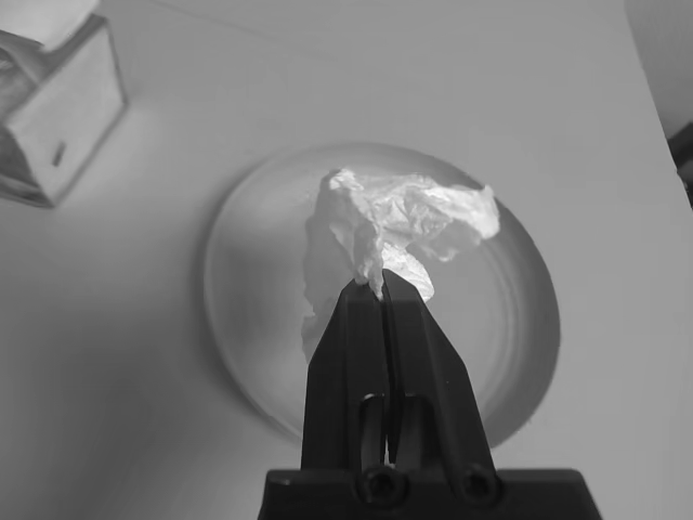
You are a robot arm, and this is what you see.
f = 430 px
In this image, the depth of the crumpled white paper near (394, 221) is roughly one hundred thirty-four millimetres.
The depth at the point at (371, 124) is three hundred twenty-eight millimetres.
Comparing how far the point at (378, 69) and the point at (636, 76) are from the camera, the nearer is the point at (378, 69).
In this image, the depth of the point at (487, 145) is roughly three hundred forty-two millimetres.
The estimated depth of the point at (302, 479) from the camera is sixty-three millimetres.
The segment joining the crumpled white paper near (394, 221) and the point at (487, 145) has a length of two hundred forty-six millimetres.
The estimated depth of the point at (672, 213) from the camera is three hundred forty-seven millimetres.
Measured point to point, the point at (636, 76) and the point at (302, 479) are five hundred fifty-two millimetres apart.
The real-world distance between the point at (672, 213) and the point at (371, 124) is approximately two hundred sixty millimetres.
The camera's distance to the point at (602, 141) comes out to three hundred seventy-seven millimetres.
